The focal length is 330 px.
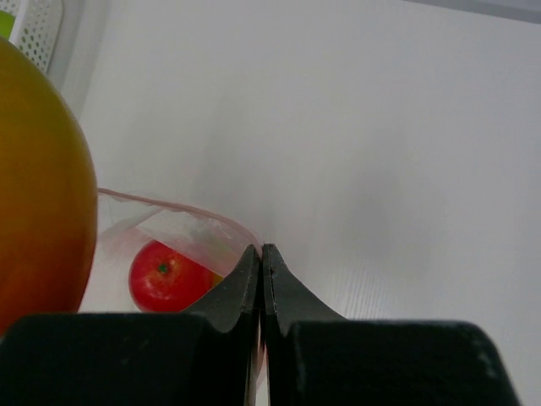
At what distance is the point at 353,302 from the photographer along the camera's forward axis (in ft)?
1.318

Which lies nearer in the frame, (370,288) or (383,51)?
(370,288)

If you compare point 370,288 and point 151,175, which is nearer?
point 370,288

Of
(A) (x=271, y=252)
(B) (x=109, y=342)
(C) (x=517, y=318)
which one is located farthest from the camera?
(C) (x=517, y=318)

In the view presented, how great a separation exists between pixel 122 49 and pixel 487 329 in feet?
1.991

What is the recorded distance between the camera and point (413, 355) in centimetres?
3.2

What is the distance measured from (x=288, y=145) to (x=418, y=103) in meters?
0.183

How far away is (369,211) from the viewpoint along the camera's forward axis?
41.9cm

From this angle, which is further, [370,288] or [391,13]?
[391,13]

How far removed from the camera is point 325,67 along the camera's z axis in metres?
0.456

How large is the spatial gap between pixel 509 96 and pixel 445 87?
3.37 inches

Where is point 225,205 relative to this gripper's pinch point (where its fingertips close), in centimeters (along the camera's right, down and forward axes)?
(-5.4, -2.1, 27.9)

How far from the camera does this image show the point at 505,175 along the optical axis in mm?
421

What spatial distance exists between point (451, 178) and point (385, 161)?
8.6 centimetres

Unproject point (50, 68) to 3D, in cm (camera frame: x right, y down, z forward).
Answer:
(-31.6, -19.7, 47.0)

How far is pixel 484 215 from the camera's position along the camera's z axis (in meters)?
0.413

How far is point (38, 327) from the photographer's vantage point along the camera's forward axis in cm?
3.3

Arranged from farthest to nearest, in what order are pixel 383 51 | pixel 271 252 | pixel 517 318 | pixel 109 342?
pixel 383 51, pixel 517 318, pixel 271 252, pixel 109 342

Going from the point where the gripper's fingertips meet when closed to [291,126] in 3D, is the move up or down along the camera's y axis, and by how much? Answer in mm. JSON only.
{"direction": "up", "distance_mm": 126}

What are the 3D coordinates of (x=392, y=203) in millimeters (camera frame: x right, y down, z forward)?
(155, -3, 419)

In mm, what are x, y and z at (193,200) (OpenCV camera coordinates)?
(-99, -8, 431)

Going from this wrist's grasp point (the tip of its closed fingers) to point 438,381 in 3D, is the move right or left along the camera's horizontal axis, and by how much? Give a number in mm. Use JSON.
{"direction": "right", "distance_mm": 19}

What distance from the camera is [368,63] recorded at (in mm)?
454

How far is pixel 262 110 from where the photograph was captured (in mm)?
448

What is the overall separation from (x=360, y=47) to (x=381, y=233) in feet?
0.849

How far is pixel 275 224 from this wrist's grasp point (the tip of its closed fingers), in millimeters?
272

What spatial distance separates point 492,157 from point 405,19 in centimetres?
22.7
